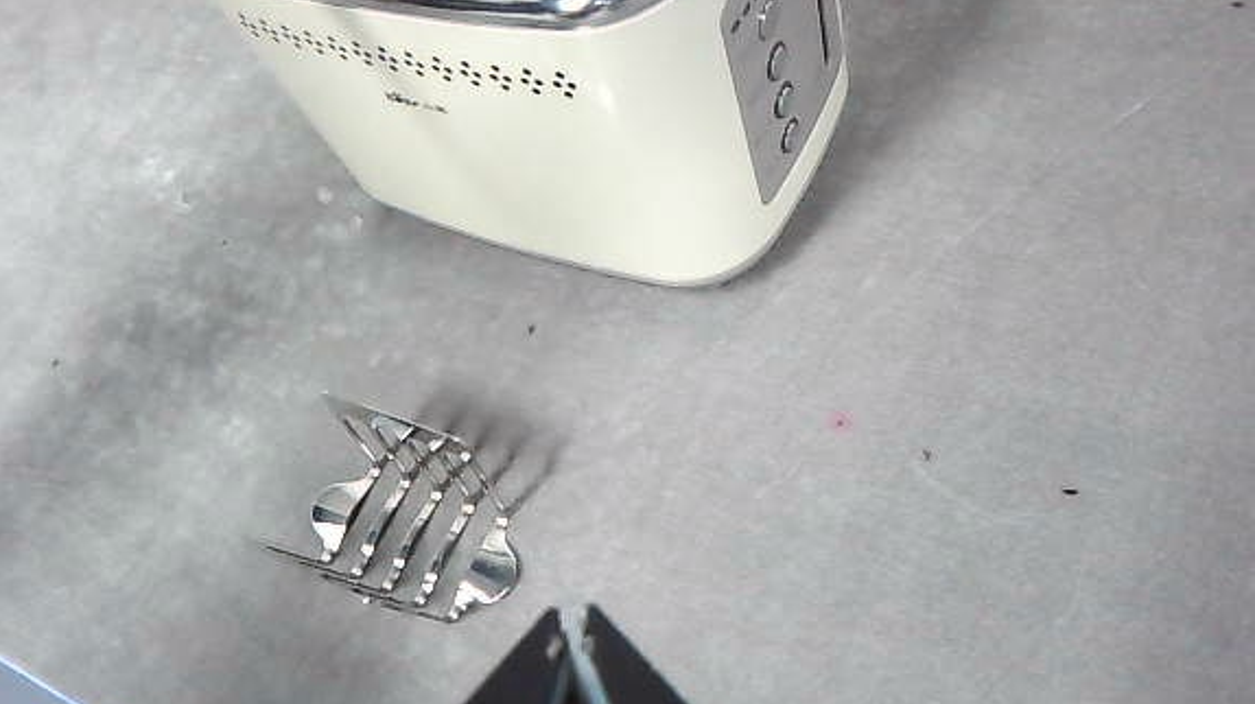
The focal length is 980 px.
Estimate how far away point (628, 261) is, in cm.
44.7
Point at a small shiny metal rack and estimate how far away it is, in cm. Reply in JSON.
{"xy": [431, 477], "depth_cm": 46.9}
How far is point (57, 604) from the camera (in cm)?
51.1
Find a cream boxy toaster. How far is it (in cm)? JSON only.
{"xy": [611, 97], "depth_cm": 34.1}
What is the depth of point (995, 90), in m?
0.46
